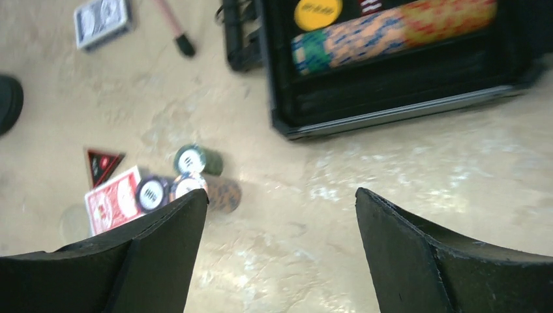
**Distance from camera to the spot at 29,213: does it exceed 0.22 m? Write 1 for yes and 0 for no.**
1

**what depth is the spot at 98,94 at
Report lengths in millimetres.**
406 mm.

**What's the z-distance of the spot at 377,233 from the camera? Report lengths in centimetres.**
11.5 cm.

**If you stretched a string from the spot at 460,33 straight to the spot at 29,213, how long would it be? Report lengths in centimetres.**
58.9 cm.

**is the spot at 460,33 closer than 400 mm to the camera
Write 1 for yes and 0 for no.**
1

